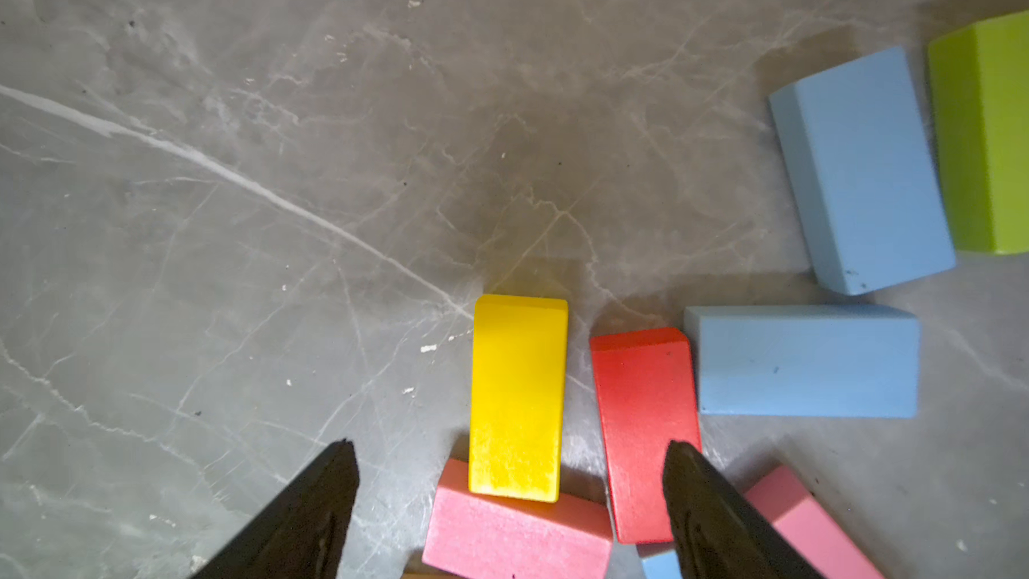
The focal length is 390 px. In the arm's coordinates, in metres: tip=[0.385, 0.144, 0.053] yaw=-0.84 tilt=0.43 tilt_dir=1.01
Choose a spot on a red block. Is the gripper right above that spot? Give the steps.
Red block: at (641, 432)
Going straight down, the gripper lands at: (517, 398)
Gap right in the image: about 0.041 m
Gap up in the image: about -0.007 m
Image right, in the arm's axes = (cos(yaw), sin(yaw)) = (cos(-0.84), sin(-0.84)) = (0.667, -0.745)
Image up, in the arm's axes = (-sin(yaw), cos(yaw)) = (0.745, 0.667)
Move = gap right * image right + gap up * image up = 0.041 * (0.667, -0.745) + (-0.007) * (0.745, 0.667) = (0.022, -0.035) m
New position = tip + move = (0.385, 0.144) + (0.022, -0.035) = (0.407, 0.109) m
Length of the move = sqrt(0.022^2 + (-0.035)^2) = 0.041 m
Lined up (within 0.02 m)? 0.041 >= 0.02, so no
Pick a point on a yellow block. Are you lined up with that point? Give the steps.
Yellow block: at (518, 396)
Going straight down, the gripper lands at: (517, 398)
Gap right in the image: about 0.000 m
Gap up in the image: about 0.001 m
Image right, in the arm's axes = (cos(yaw), sin(yaw)) = (cos(-0.84), sin(-0.84)) = (0.667, -0.745)
Image up, in the arm's axes = (-sin(yaw), cos(yaw)) = (0.745, 0.667)
Move = gap right * image right + gap up * image up = 0.000 * (0.667, -0.745) + 0.001 * (0.745, 0.667) = (0.001, 0.001) m
New position = tip + move = (0.385, 0.144) + (0.001, 0.001) = (0.386, 0.145) m
Length of the move = sqrt(0.001^2 + 0.001^2) = 0.001 m
Lined up (within 0.02 m)? 0.001 < 0.02, so yes
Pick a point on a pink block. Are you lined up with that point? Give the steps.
Pink block: at (518, 540)
Going straight down, the gripper lands at: (517, 398)
Gap right in the image: about 0.000 m
Gap up in the image: about -0.046 m
Image right, in the arm's axes = (cos(yaw), sin(yaw)) = (cos(-0.84), sin(-0.84)) = (0.667, -0.745)
Image up, in the arm's axes = (-sin(yaw), cos(yaw)) = (0.745, 0.667)
Move = gap right * image right + gap up * image up = 0.000 * (0.667, -0.745) + (-0.046) * (0.745, 0.667) = (-0.034, -0.031) m
New position = tip + move = (0.385, 0.144) + (-0.034, -0.031) = (0.351, 0.113) m
Length of the move = sqrt((-0.034)^2 + (-0.031)^2) = 0.046 m
Lined up (within 0.02 m)? 0.046 >= 0.02, so no
